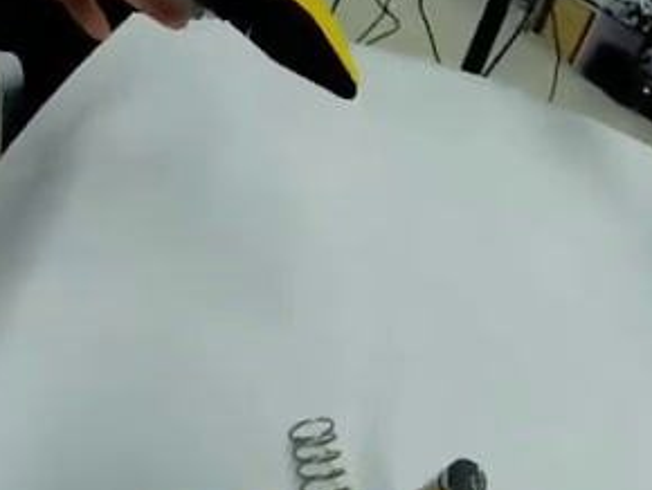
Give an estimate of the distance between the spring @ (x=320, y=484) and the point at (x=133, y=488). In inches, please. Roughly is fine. ~2 in.
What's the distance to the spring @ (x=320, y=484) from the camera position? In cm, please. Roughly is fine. ~14 cm.
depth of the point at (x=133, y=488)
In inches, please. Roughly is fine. ~5 in.
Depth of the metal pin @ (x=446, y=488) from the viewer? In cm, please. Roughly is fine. ~9 cm.
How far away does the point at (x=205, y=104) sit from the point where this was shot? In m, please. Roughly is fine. ~0.29 m.
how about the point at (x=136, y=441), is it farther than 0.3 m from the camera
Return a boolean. False
